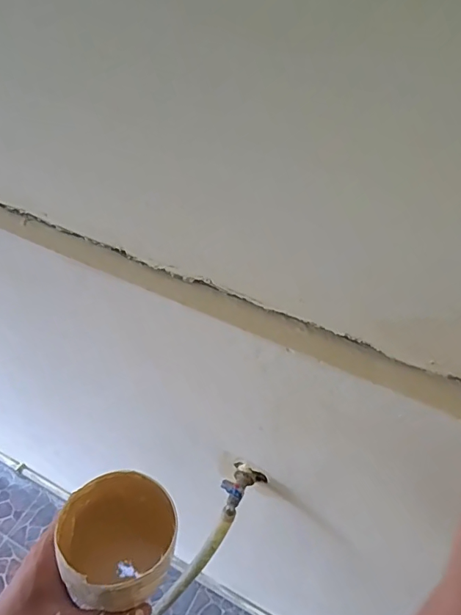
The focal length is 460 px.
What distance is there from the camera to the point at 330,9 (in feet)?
0.977

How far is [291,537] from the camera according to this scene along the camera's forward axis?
1.279 m

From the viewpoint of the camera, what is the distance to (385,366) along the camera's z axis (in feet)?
1.529

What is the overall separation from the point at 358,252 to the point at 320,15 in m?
0.206

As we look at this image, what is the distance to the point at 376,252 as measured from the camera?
1.442 ft

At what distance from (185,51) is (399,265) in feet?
0.876

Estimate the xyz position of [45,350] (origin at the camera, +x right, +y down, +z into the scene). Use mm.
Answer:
(-613, 143, 1501)

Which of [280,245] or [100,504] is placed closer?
[100,504]

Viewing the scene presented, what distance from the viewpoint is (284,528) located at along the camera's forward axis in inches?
50.59

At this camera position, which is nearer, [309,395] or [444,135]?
[444,135]

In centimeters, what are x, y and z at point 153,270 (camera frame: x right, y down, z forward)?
(-9.2, -4.4, 54.7)

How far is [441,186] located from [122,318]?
3.693 ft

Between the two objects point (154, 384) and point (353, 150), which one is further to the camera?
point (154, 384)

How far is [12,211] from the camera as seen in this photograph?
612 mm

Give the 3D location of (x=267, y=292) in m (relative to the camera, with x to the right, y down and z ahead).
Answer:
(0.039, -0.016, 0.493)

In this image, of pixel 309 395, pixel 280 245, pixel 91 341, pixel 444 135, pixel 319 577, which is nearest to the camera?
pixel 444 135

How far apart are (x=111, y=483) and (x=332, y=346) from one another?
0.257 m

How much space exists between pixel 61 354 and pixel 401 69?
54.32 inches

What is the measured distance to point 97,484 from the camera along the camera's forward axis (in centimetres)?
35.0

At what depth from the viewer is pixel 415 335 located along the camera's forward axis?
0.455 meters

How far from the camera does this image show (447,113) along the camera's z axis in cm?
36.6

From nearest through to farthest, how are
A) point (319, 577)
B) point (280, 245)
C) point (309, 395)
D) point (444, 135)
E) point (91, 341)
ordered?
1. point (444, 135)
2. point (280, 245)
3. point (309, 395)
4. point (319, 577)
5. point (91, 341)

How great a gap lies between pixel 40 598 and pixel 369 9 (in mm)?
481
